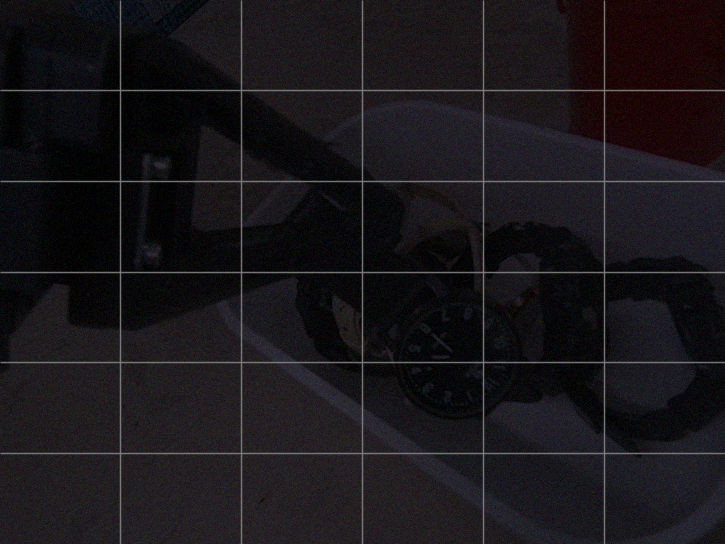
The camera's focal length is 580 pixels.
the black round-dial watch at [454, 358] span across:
4.4 cm.
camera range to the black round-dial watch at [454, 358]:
20.2 cm.
